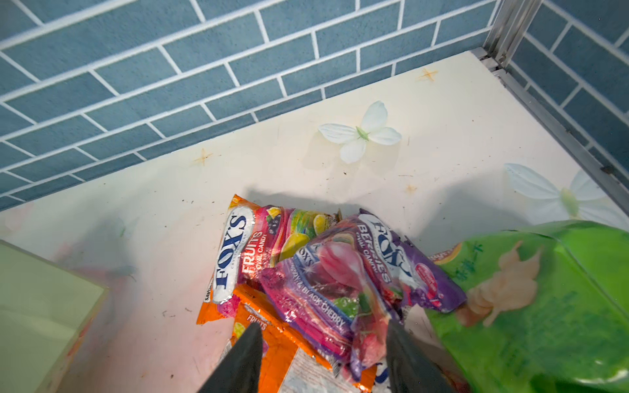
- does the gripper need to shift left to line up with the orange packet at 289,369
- Yep
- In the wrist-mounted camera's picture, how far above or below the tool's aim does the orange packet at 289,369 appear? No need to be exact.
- 9 centimetres down
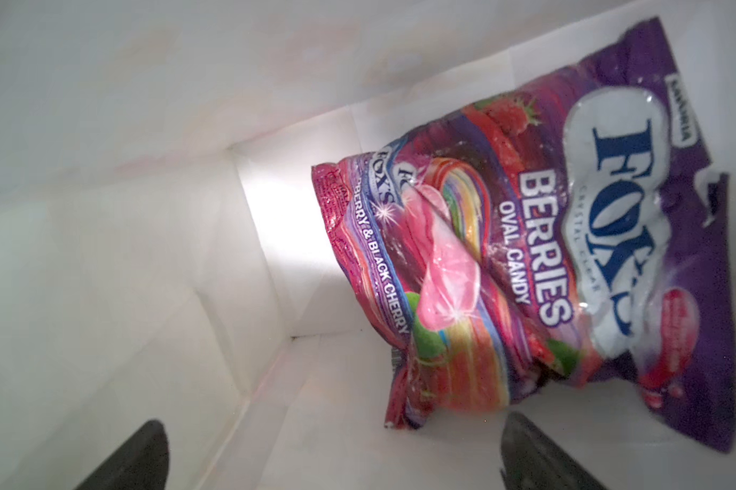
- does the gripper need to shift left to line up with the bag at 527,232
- Nope
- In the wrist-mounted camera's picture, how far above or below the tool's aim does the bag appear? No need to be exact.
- 2 centimetres up
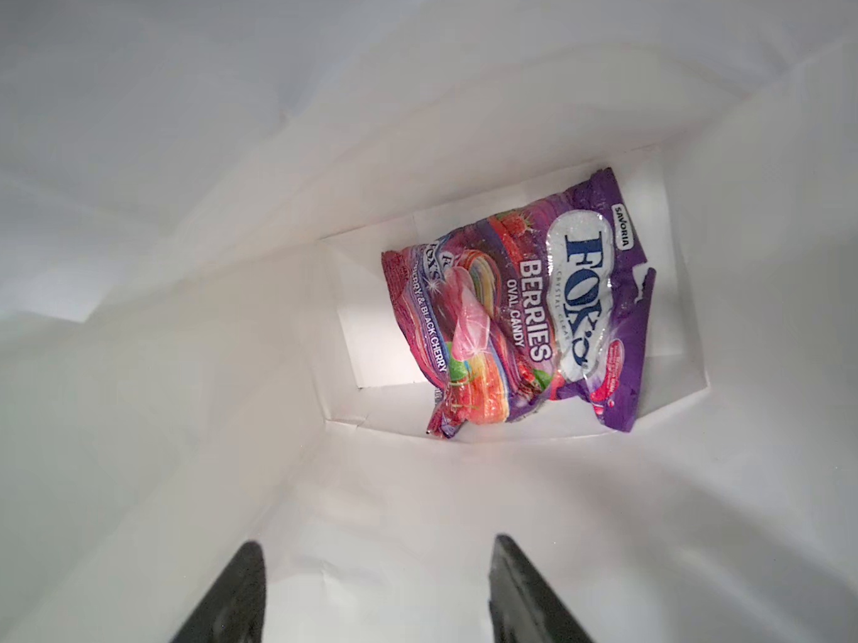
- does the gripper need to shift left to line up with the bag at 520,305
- Nope
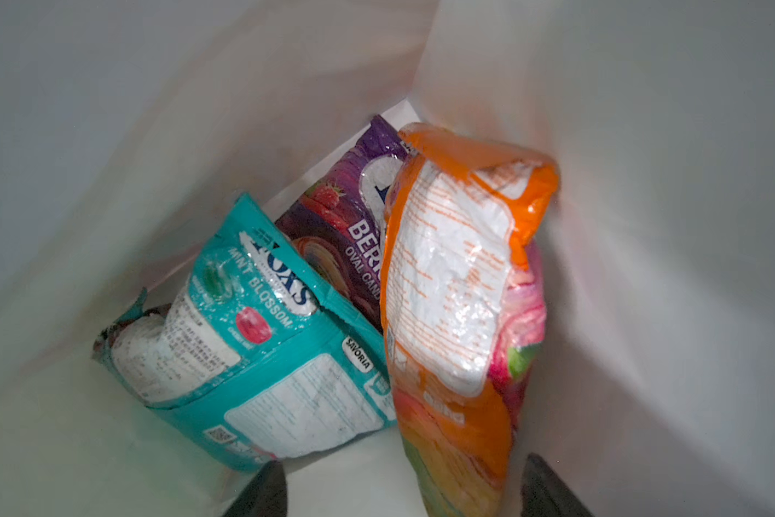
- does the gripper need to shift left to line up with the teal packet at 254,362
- Yep
